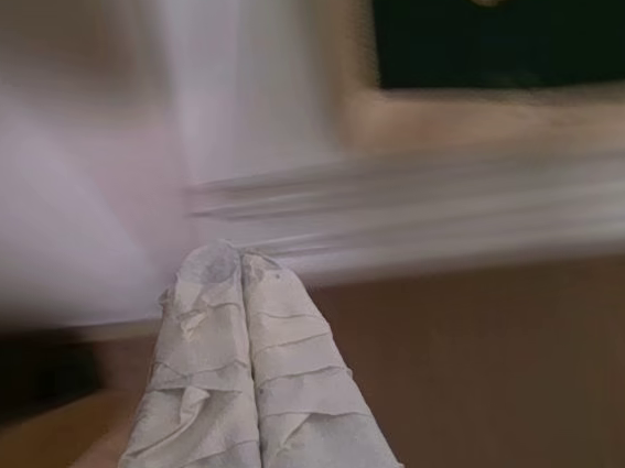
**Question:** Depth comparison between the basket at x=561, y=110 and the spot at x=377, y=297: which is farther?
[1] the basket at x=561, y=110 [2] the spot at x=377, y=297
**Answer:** [2]

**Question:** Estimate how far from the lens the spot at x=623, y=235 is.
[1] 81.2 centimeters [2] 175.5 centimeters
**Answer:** [1]

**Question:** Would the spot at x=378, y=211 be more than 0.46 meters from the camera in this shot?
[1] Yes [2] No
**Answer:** [1]

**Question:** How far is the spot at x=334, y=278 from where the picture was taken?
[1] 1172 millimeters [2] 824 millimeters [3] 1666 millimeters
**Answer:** [2]

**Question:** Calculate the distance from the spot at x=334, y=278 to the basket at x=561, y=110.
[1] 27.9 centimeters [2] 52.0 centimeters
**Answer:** [1]

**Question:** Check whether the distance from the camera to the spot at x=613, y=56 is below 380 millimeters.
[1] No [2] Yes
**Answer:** [1]

